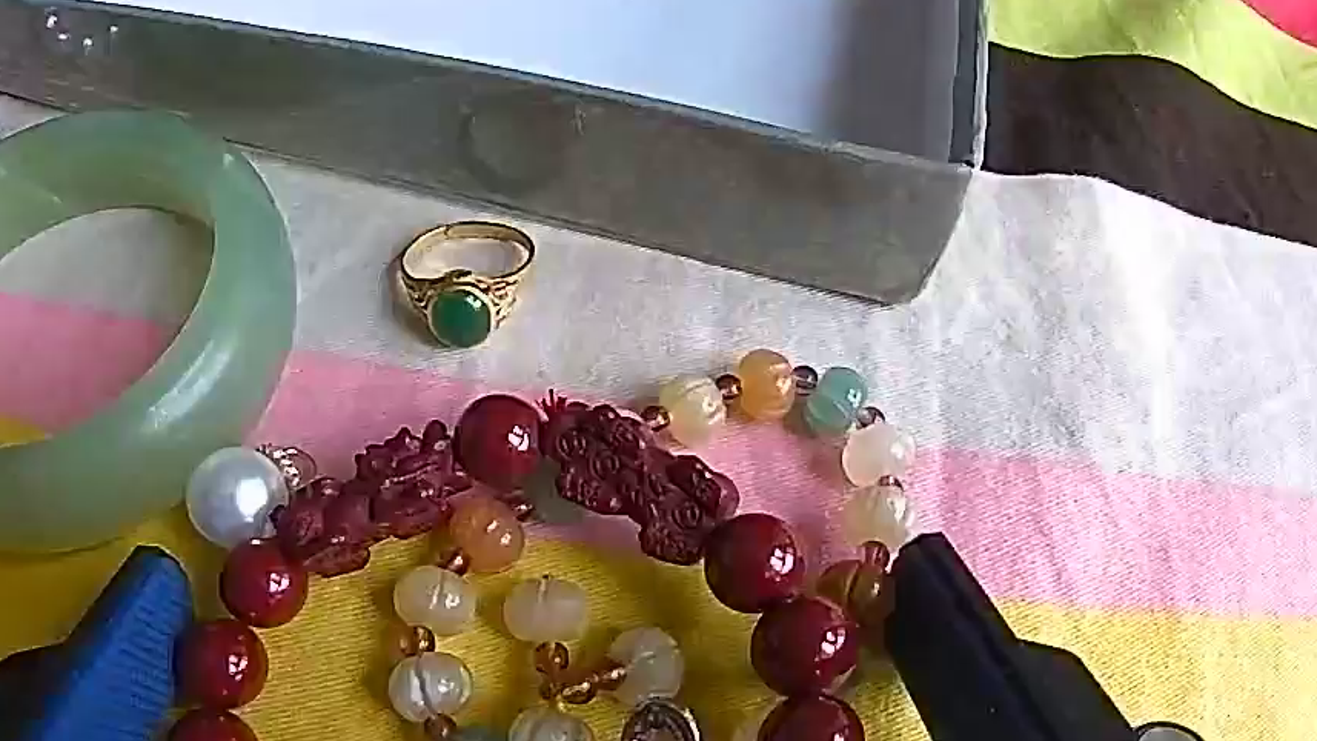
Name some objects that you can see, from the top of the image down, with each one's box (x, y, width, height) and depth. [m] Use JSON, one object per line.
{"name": "gold hollow ring", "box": [395, 220, 141, 129], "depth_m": 0.139}
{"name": "multicolored bead bracelet", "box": [642, 349, 272, 203], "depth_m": 0.132}

